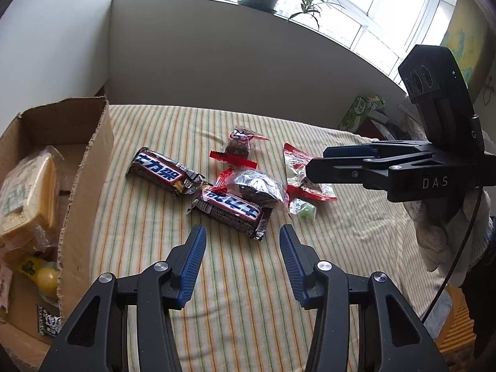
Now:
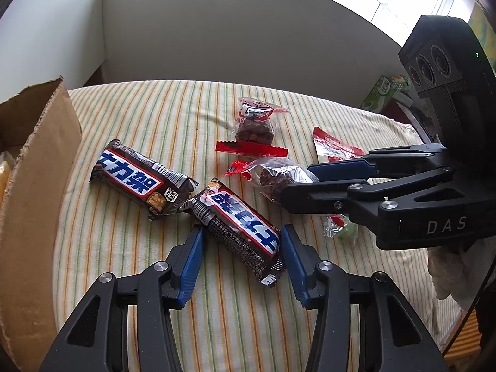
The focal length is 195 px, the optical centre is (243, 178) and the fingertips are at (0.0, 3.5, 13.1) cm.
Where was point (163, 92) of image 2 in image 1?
[174, 115]
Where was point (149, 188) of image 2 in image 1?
[175, 177]
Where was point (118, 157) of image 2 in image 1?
[151, 157]
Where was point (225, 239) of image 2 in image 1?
[223, 219]
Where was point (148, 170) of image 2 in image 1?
[173, 167]
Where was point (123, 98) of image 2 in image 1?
[144, 118]
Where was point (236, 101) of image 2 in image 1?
[228, 124]
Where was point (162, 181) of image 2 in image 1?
[182, 174]
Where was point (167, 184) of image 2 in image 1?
[185, 176]
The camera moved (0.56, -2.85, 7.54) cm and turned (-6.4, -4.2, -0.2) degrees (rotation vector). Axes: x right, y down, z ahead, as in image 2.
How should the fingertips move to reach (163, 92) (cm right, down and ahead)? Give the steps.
Match in image 1: (174, 115)
Lens distortion: too large to triangulate
Depth ≈ 19.0 cm
Right of the camera ≈ -8.9 cm
Down from the camera ≈ -9.7 cm
From the fingertips = (right, down, depth) − fingertips = (-8.9, -9.7, 19.0) − (0.0, 3.5, 13.1) = (-8.9, -13.2, 5.9) cm
Between the fingers? no
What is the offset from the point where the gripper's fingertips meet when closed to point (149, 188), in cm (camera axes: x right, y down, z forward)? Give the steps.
Match in image 1: (175, 177)
Lens distortion: too large to triangulate
Depth ≈ 11.5 cm
Right of the camera ≈ -6.0 cm
Down from the camera ≈ 0.6 cm
From the fingertips = (right, down, depth) − fingertips = (-6.0, 0.6, 11.5) − (0.0, 3.5, 13.1) = (-6.0, -2.9, -1.6) cm
Between the fingers? no
